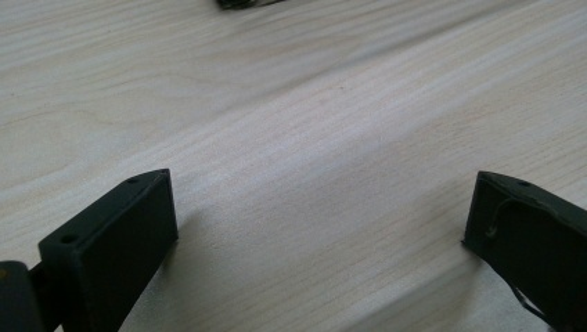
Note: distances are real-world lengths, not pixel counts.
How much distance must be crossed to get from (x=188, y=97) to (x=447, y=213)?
0.353 ft

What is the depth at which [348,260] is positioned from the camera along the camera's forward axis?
95 mm

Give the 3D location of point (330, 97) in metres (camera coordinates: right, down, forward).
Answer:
(0.015, -0.028, 0.123)

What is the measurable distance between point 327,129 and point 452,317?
0.074 metres

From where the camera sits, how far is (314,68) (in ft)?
0.426

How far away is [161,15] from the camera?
0.146m

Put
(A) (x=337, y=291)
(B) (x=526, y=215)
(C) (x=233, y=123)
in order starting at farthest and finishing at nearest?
(C) (x=233, y=123) > (A) (x=337, y=291) > (B) (x=526, y=215)

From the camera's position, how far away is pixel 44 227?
0.101 meters

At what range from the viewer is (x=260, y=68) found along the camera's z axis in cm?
13.0

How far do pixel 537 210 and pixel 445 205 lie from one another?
0.040 meters

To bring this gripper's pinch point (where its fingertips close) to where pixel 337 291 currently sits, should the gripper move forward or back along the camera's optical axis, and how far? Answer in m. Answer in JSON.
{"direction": "back", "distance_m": 0.022}

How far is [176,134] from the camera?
116 mm

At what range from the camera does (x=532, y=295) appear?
66 millimetres

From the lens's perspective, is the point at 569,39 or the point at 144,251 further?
the point at 569,39

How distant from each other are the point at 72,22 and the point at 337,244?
0.161 meters

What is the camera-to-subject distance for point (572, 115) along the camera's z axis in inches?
4.64

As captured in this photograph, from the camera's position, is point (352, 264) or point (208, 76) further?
point (208, 76)

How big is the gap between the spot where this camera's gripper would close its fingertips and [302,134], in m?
0.021

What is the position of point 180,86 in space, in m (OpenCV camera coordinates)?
(-0.048, -0.034, 0.126)

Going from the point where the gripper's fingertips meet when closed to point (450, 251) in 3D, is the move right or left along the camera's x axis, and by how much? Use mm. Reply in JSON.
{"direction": "right", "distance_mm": 41}

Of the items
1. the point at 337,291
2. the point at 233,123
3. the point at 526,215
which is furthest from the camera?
the point at 233,123

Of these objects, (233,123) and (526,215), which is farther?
(233,123)

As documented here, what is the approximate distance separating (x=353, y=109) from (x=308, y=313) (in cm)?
7.6

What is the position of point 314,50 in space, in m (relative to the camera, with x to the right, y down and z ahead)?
(0.010, -0.052, 0.134)

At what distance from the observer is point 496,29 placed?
0.457 ft

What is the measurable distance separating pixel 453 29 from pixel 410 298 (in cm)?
12.1

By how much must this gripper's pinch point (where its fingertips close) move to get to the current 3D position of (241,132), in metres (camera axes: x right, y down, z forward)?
(-0.030, -0.021, 0.003)
